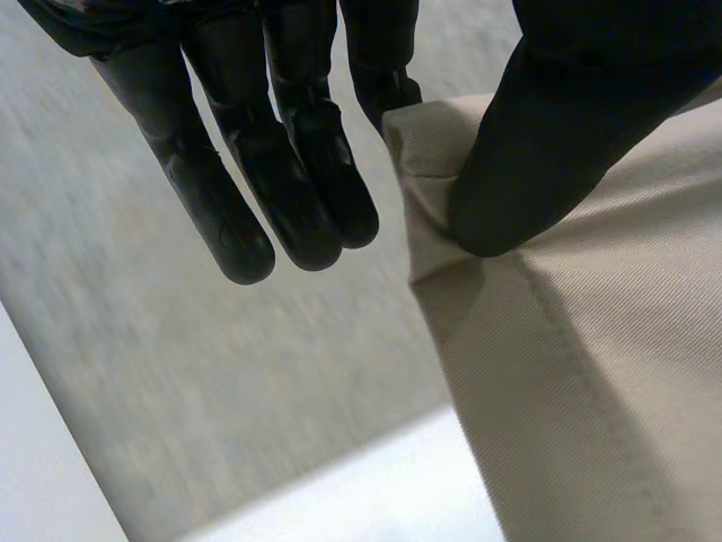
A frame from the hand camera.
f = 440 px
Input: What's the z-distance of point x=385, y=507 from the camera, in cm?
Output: Point x=385, y=507 sits about 48.9cm away.
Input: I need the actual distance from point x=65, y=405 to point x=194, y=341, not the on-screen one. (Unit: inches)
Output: Roughly 7.1in in a straight line.
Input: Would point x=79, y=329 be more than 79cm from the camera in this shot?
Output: No
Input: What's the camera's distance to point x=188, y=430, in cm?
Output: The camera is 58.9cm from point x=188, y=430.
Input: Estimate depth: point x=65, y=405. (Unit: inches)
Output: 22.2in, roughly.
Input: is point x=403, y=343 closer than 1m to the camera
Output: Yes
